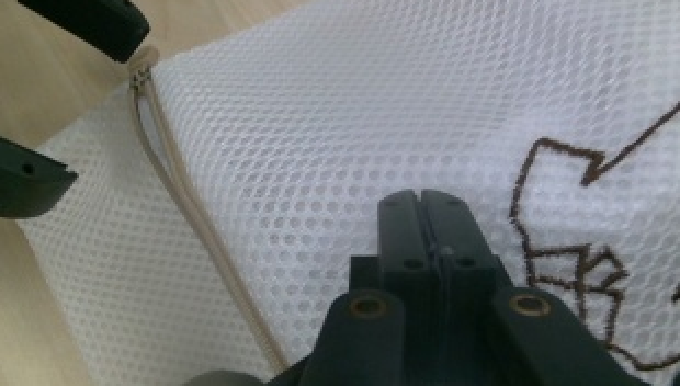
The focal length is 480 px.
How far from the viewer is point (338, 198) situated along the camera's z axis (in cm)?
13.1

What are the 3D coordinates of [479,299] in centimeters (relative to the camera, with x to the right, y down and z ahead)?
(2.4, 1.8, 7.8)

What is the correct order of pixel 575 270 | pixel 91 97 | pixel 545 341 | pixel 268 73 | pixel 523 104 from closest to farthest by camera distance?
pixel 545 341, pixel 575 270, pixel 523 104, pixel 268 73, pixel 91 97

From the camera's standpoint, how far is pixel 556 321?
65 millimetres

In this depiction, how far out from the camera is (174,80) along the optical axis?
0.616 feet

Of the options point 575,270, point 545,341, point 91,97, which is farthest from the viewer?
point 91,97

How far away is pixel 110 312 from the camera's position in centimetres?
18.7

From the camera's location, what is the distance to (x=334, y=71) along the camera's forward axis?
0.180 meters

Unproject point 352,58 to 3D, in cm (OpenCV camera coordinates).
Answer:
(0.5, -5.2, 18.4)

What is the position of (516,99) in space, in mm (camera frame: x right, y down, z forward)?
(58, -31, 153)

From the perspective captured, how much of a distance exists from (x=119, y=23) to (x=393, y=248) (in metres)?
0.157

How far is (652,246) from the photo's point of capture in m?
0.118

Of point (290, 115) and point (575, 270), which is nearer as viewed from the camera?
point (575, 270)

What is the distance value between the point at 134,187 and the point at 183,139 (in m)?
0.035

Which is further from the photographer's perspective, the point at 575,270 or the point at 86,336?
the point at 86,336

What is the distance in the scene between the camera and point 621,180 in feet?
0.436

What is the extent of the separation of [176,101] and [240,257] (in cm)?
7.5

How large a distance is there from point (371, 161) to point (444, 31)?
0.239ft

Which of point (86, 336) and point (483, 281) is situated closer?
point (483, 281)

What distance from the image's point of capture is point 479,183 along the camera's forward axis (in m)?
0.129

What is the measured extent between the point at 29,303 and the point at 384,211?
173mm

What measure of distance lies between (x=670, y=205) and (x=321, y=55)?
129mm

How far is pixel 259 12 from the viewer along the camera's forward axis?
0.728ft
